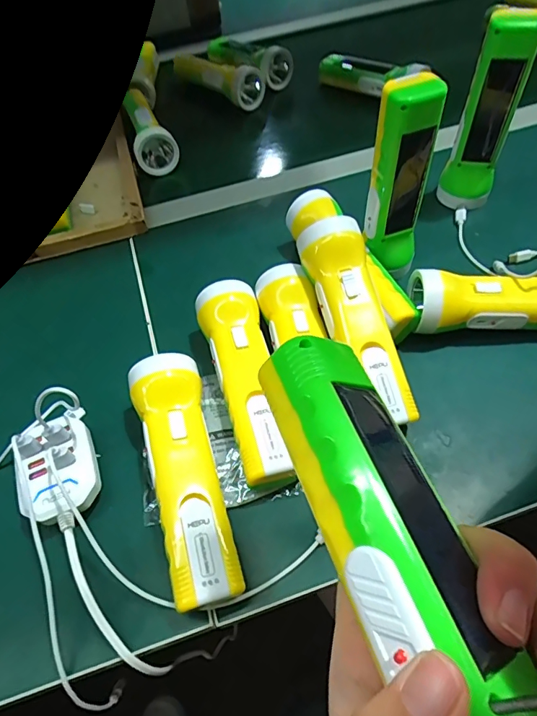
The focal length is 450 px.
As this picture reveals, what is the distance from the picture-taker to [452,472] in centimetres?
32.2

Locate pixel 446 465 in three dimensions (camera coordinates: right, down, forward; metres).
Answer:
(0.129, 0.078, 0.325)

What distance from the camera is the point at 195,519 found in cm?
27.9

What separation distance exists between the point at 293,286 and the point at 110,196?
296 mm

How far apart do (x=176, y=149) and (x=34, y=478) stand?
0.423 m

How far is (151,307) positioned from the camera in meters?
0.435

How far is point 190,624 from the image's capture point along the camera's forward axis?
284 millimetres

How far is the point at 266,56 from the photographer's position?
2.156ft

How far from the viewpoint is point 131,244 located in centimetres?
49.3

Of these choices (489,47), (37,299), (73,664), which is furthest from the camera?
(37,299)

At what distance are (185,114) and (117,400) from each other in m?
0.532

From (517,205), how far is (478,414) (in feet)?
0.840

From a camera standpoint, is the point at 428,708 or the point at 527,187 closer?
the point at 428,708

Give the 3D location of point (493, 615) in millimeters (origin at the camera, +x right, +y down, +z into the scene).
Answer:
(62, 71, 124)

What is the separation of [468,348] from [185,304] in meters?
0.264

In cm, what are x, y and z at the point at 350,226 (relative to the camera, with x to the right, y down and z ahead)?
(6.6, -10.5, 36.0)

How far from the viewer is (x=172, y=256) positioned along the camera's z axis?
478 millimetres

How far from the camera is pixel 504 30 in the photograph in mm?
355

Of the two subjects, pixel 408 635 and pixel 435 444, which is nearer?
pixel 408 635

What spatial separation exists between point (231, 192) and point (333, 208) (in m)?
0.173

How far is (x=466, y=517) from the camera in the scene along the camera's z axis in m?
0.304

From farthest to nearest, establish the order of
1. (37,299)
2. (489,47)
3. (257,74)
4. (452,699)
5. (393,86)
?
(257,74), (37,299), (489,47), (393,86), (452,699)

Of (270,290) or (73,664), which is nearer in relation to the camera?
(73,664)
